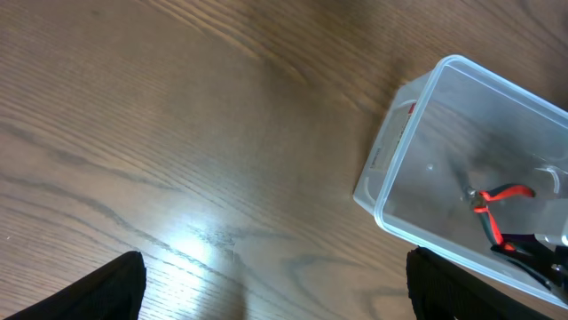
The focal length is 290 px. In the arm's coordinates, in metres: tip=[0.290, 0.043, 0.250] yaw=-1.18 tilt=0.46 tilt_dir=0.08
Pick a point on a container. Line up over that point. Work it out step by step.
Container: pixel (468, 124)
Going straight down, the gripper lands at: (253, 183)
Offset right in the image ≈ 0.285 m
Offset up in the image ≈ 0.077 m
Image right, in the arm's axes = (cos(yaw), sin(yaw)) = (cos(-1.18), sin(-1.18)) = (0.381, -0.925)
Image up, in the arm's axes = (-sin(yaw), cos(yaw)) = (0.925, 0.381)
Move = offset right × image right + offset up × image up = 0.285 × (0.381, -0.925) + 0.077 × (0.925, 0.381) = (0.180, -0.234) m
Target = tip + move = (0.290, 0.043) + (0.180, -0.234) = (0.470, -0.191) m
Distance to move = √(0.180² + (-0.234)²) = 0.295 m
Already lined up (within 0.02 m)? 0.295 ≥ 0.02, so no
